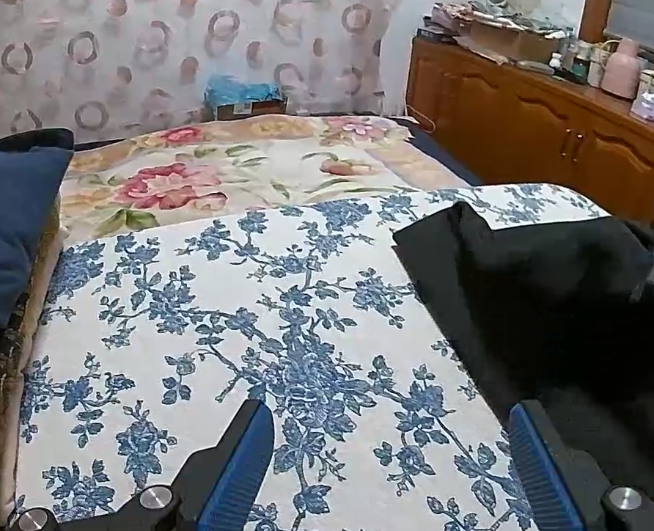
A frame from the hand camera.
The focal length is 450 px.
Operator: Which of the two, the blue-flowered bed cover at column 285, row 334 or the spot at pixel column 552, row 462, is further from the camera?
Robot: the blue-flowered bed cover at column 285, row 334
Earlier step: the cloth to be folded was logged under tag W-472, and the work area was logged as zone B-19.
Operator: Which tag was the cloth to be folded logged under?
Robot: The cloth was logged under tag W-472.
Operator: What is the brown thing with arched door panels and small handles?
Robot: It is a wooden cabinet.
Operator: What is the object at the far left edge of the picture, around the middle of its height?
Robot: It looks like a dark blue cushion or pillow.
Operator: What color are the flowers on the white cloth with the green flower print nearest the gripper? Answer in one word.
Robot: Blue
